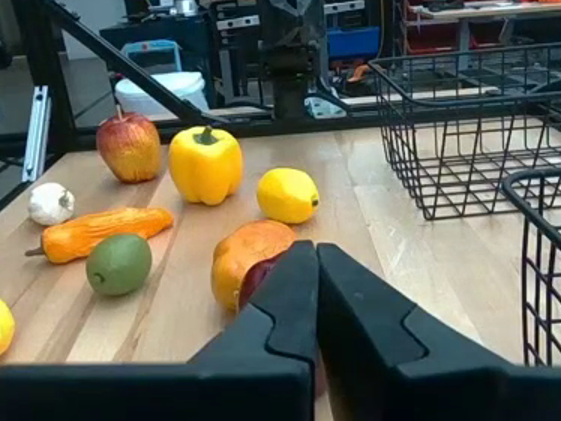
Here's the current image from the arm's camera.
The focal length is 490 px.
[request] how much further forward from the jaw tips to the yellow pepper
I need it in millimeters.
[reply] About 389 millimetres
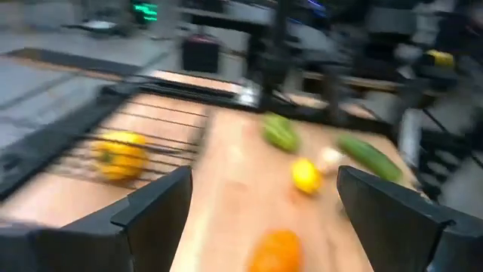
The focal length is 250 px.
[request] how much further forward from the jaw tips to the lemon at pixel (x=306, y=174)
I need it in millimeters.
[reply] About 298 millimetres
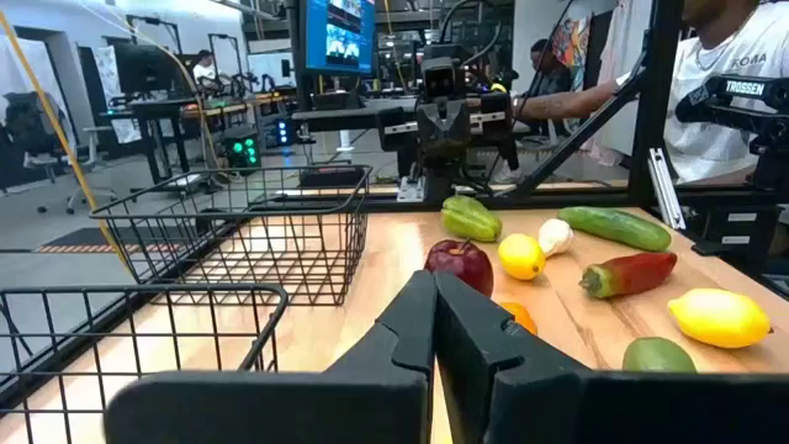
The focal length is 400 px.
[request] how much further forward from the jaw tips to the apple
I need it in millimeters.
[reply] About 252 millimetres
